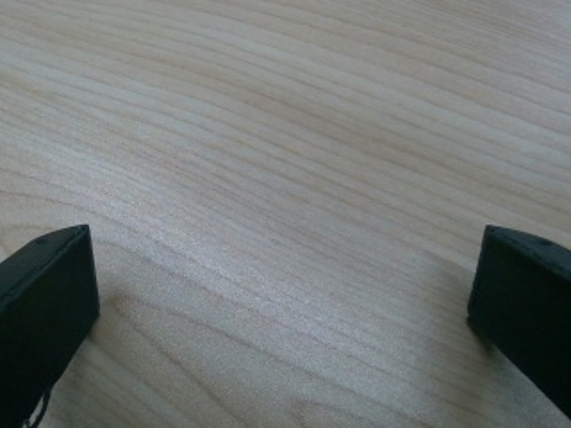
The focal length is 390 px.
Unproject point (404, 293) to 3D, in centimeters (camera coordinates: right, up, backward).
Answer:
(3.0, -2.0, -10.2)

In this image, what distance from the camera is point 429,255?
107 millimetres

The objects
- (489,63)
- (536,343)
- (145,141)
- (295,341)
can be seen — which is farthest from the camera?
(489,63)

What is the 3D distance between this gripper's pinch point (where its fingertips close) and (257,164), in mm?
22

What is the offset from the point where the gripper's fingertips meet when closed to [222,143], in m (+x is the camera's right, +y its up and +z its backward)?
(-0.017, 0.028, -0.006)

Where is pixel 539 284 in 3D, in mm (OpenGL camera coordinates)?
(44, -12, -72)

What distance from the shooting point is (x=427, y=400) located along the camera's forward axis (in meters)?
0.091

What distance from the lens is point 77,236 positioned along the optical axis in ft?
0.237

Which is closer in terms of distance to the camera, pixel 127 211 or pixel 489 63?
pixel 127 211

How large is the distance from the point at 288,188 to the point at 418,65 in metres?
0.068

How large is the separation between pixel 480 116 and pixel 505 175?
0.073ft

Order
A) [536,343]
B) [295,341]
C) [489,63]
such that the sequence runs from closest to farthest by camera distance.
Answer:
[536,343] → [295,341] → [489,63]

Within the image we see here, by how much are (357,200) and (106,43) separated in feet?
0.345

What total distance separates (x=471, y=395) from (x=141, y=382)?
76 millimetres

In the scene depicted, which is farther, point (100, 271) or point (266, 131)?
point (266, 131)

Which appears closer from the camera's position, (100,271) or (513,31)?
(100,271)

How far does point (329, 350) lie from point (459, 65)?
108 mm

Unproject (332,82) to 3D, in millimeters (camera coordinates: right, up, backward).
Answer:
(16, 44, -133)

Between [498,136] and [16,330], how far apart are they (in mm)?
136

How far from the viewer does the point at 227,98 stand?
0.126 meters

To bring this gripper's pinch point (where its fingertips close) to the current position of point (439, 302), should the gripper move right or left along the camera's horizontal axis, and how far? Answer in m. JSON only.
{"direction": "right", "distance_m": 0.041}

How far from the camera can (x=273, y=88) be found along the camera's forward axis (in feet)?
0.426

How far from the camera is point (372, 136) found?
0.405ft

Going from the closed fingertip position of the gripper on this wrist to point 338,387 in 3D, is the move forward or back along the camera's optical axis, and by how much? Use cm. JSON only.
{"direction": "back", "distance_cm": 2.2}

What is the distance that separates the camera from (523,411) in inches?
3.63

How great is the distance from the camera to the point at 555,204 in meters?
0.117

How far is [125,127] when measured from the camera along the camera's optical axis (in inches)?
4.65
